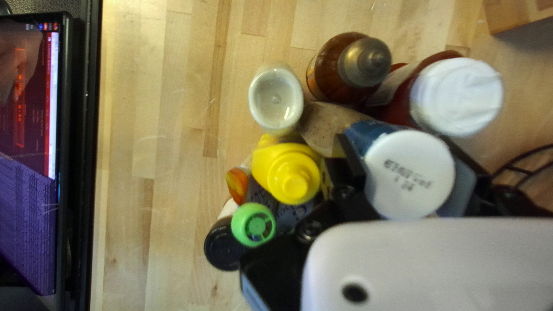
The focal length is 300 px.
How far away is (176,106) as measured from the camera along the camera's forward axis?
354 mm

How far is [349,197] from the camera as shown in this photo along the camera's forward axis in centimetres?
12.1

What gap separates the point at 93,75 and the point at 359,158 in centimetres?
33.3

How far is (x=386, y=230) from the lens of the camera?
3.58 inches

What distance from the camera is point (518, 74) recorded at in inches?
13.22

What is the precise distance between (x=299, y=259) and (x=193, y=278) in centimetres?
33.5

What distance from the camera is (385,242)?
8.6cm

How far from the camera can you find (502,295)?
65 mm

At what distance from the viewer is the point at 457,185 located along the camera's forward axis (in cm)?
13.3

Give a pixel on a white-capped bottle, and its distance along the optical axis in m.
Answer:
(410,172), 0.140 m

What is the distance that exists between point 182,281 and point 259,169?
9.26 inches

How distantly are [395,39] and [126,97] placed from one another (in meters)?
0.31

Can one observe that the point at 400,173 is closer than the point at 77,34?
Yes

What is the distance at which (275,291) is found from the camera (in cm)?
9.2

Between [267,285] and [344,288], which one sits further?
[267,285]

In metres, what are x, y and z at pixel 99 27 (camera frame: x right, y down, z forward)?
(-0.194, -0.140, 0.344)

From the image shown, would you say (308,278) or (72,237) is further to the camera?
(72,237)

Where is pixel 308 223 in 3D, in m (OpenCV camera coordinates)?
(0.014, 0.027, 0.114)
